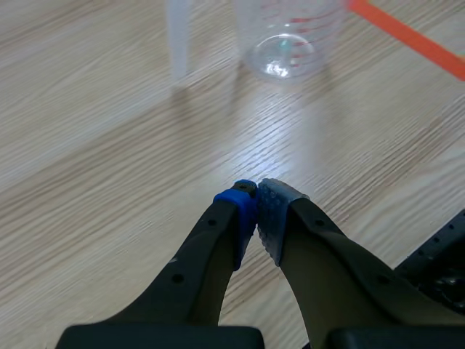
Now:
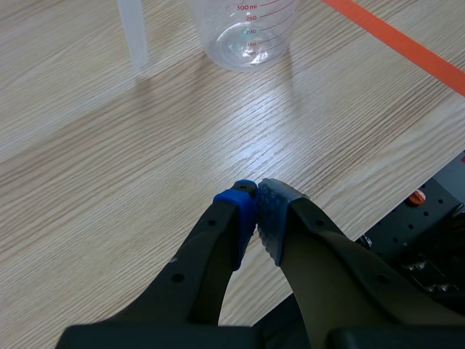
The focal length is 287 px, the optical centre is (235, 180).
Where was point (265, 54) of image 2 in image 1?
[303, 65]
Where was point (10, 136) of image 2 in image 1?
[47, 144]
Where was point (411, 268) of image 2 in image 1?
[439, 282]
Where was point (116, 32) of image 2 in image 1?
[150, 41]
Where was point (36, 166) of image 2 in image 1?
[74, 175]
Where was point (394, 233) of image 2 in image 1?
hidden
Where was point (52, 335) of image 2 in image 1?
out of view
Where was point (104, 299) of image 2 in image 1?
hidden
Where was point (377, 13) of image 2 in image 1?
[414, 25]
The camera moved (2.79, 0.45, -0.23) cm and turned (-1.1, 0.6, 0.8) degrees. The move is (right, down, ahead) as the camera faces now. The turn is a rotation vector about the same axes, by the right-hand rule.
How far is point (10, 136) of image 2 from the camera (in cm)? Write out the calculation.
In image 1: (47, 144)
Lens distortion: small
With the camera's turn undone = (47, 144) rotated by (1.1, -0.6, -0.8) degrees = (42, 141)
Shift in x = 42 - 10 = 32 px
Pixels from centre = 42 - 235 = -193 px
Depth = (focal length * move right - pixels from centre * move ahead) / shift = (287 * 2.79 - (-193) * (-0.23)) / 32 = (800.73 - 44.39) / 32 = 756.34 / 32 = 23.6 cm
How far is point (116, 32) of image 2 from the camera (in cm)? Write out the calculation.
In image 1: (150, 41)
Lens distortion: small
With the camera's turn undone = (150, 41) rotated by (1.1, -0.6, -0.8) degrees = (144, 35)
Shift in x = 144 - 116 = 28 px
Pixels from centre = 144 - 235 = -91 px
Depth = (focal length * move right - pixels from centre * move ahead) / shift = (287 * 2.79 - (-91) * (-0.23)) / 28 = (800.73 - 20.93) / 28 = 779.8 / 28 = 27.8 cm
